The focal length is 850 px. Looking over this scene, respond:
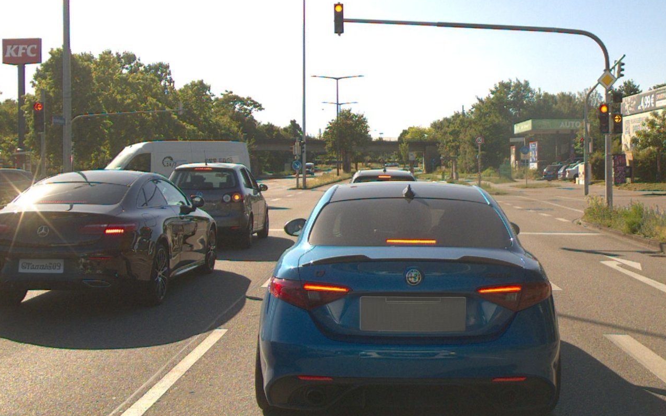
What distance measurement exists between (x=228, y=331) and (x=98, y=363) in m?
1.49

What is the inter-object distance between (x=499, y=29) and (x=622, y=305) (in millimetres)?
15839

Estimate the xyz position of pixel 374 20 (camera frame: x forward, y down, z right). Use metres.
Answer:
(24.49, -5.21, 1.22)

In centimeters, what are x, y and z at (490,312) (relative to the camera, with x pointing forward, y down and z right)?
(461, 55, 86)

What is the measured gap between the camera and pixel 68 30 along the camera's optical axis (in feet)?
85.8

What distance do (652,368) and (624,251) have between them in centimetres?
1038

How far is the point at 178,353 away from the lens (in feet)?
23.7

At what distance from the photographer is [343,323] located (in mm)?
4616

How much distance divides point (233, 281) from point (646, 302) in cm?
541

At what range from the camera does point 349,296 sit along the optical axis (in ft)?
15.0

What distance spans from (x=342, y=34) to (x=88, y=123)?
5213 cm

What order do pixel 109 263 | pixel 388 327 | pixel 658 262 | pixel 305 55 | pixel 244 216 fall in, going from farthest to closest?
1. pixel 305 55
2. pixel 244 216
3. pixel 658 262
4. pixel 109 263
5. pixel 388 327

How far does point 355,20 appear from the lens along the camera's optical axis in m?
24.5

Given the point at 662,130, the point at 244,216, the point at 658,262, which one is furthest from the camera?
the point at 662,130

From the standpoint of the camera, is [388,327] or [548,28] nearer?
[388,327]

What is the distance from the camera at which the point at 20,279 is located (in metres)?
8.75

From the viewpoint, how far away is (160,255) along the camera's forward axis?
9.49 m

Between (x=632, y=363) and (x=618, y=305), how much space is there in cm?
294

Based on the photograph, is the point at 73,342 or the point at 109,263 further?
the point at 109,263

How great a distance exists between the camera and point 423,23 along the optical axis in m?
24.4

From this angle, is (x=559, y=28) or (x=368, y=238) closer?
(x=368, y=238)

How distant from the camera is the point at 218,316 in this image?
891 cm

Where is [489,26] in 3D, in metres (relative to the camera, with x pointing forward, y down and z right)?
(24.19, -5.04, 4.56)
